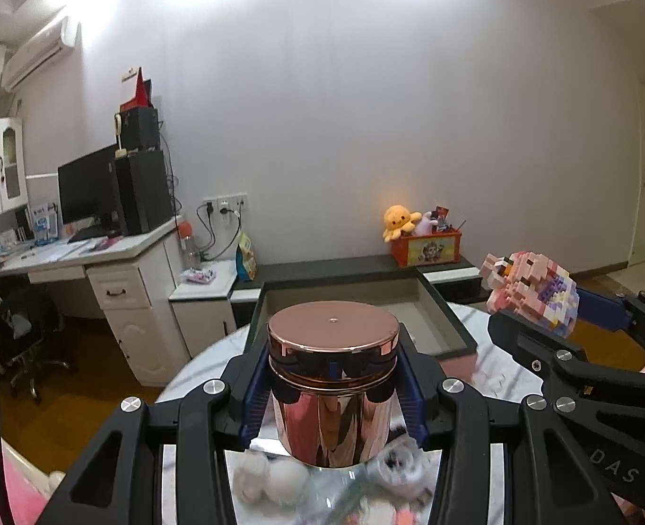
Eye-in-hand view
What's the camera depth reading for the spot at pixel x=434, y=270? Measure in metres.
1.28 m.
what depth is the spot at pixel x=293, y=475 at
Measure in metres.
0.19 m.
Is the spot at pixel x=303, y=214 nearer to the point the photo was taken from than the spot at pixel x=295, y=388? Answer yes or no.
No.
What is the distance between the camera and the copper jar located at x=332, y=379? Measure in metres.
0.08 m.
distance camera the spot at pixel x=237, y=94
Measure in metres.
1.20 m.
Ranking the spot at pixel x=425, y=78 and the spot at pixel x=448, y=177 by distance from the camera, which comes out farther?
The spot at pixel x=448, y=177.
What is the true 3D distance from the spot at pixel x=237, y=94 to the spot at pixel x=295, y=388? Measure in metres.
1.46 m.
